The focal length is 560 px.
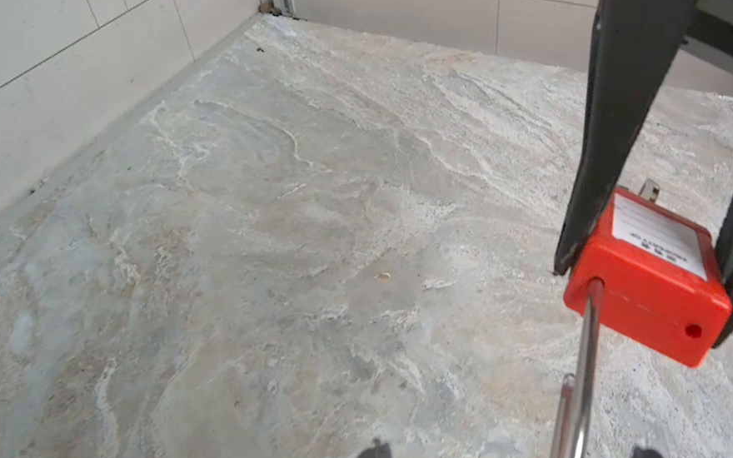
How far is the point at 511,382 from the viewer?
374mm

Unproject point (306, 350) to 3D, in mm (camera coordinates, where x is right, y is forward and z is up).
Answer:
(-34, 417, -74)

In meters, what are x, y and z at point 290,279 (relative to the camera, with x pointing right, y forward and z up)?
(-0.051, 0.459, -0.033)

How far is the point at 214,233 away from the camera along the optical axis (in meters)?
0.501

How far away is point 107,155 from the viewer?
1.919 feet

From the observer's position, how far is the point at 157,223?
517 mm

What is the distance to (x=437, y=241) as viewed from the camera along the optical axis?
0.466 metres

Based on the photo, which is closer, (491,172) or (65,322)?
(65,322)

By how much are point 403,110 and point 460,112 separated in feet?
0.196

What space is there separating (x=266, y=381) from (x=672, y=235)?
311 millimetres

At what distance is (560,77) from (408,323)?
0.351m

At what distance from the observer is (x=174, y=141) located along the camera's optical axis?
590 millimetres

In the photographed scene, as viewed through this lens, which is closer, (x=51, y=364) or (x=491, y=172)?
(x=51, y=364)

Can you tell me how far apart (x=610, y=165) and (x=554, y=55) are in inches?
24.79

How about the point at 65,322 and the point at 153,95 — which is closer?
the point at 65,322

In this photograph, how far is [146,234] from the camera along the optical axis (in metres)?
0.510

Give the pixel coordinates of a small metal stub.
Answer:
(648, 190)

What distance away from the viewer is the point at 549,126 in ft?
1.802
